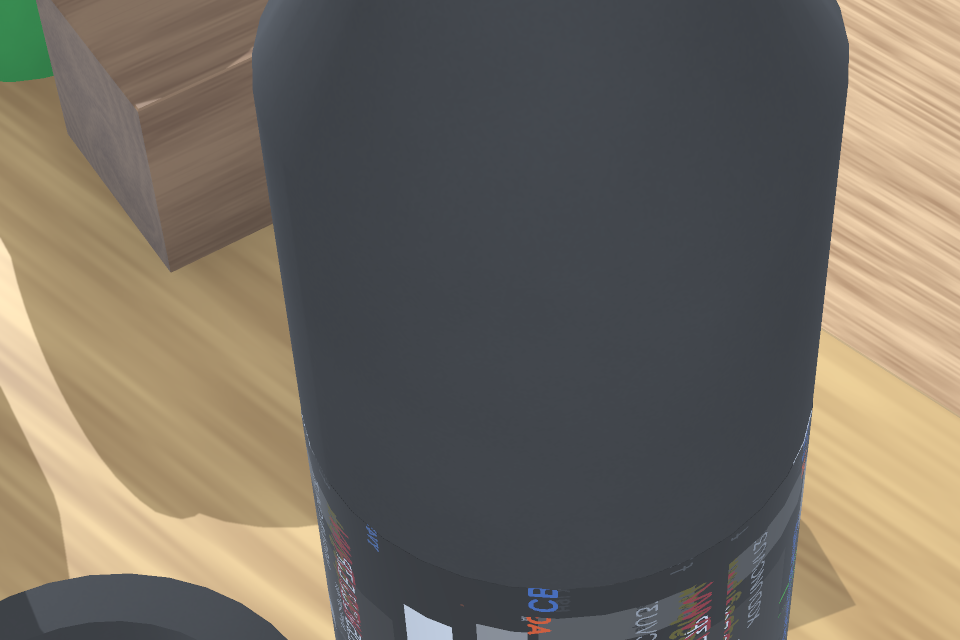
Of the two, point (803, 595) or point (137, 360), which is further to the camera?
point (137, 360)

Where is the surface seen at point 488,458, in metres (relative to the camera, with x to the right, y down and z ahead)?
(0.001, 0.021, 0.369)

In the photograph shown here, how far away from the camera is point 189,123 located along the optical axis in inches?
24.08

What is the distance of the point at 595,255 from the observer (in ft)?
1.095

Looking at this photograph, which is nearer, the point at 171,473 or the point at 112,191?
the point at 171,473

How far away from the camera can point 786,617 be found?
1.501 ft

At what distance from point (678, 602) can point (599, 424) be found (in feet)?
0.184

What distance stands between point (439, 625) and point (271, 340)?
0.747ft

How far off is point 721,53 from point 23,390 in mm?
331

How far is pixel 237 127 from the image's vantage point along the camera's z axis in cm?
62.2

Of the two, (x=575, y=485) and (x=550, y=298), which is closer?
(x=550, y=298)

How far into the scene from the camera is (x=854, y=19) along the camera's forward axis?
183.7 centimetres

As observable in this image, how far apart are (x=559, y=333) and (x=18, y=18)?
0.369 meters

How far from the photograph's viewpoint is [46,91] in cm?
69.0

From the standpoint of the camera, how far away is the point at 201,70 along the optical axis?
606 mm

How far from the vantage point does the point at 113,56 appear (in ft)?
2.004

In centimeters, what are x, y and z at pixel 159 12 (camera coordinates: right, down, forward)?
(-8.1, -7.8, 62.0)
